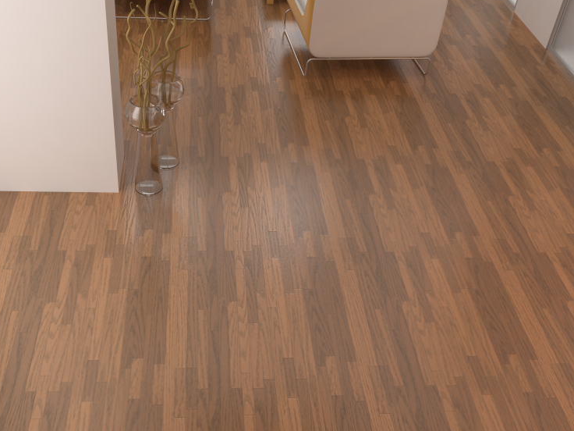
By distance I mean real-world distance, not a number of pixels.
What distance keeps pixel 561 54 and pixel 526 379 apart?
3217mm

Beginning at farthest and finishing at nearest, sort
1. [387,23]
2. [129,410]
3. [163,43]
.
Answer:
[163,43] → [387,23] → [129,410]

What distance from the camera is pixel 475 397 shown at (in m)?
2.86

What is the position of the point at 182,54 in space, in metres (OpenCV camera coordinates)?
(-0.75, -1.15, 4.90)

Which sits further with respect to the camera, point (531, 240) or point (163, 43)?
point (163, 43)

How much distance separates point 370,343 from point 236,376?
0.61 metres

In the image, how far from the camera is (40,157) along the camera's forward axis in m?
3.45

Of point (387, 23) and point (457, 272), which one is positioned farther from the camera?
point (387, 23)

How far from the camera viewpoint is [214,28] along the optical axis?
5264mm

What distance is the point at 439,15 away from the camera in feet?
15.2

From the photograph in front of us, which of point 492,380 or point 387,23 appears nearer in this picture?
point 492,380

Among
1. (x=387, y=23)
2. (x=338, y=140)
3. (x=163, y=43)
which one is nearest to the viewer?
(x=338, y=140)

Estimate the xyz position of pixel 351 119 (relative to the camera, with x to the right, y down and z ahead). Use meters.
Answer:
(0.41, -0.61, 4.42)

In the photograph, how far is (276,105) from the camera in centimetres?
447

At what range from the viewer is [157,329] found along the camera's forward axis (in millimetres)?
2958

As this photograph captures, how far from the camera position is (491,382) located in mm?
2922

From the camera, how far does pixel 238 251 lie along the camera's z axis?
3.38 metres

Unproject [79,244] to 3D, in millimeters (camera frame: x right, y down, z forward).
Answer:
(-1003, 141, 3307)

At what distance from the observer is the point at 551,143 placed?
14.5ft

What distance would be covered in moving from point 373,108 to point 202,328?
2181 millimetres

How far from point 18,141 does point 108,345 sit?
1.19 meters

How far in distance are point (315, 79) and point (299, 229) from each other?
5.27ft

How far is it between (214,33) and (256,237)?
2.31m
